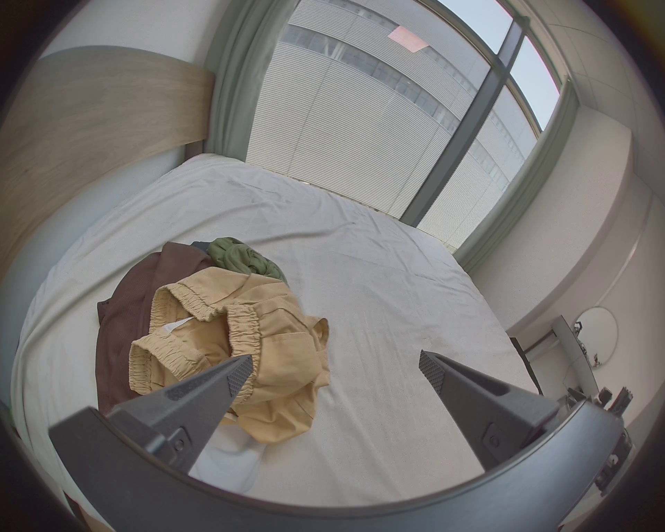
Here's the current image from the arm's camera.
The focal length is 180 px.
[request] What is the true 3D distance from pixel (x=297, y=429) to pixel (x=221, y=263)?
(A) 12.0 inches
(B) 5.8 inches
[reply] (A) 12.0 inches
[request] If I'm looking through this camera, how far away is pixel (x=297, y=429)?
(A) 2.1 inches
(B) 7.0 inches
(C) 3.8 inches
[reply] (B) 7.0 inches
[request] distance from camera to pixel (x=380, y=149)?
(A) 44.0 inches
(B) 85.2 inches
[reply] (A) 44.0 inches
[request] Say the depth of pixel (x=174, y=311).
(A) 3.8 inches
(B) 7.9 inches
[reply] (B) 7.9 inches
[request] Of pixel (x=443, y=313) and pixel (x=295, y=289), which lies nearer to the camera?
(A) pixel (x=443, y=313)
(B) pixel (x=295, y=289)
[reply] (B) pixel (x=295, y=289)
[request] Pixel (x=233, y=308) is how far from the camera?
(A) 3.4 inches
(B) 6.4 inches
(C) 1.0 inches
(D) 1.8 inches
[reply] (B) 6.4 inches
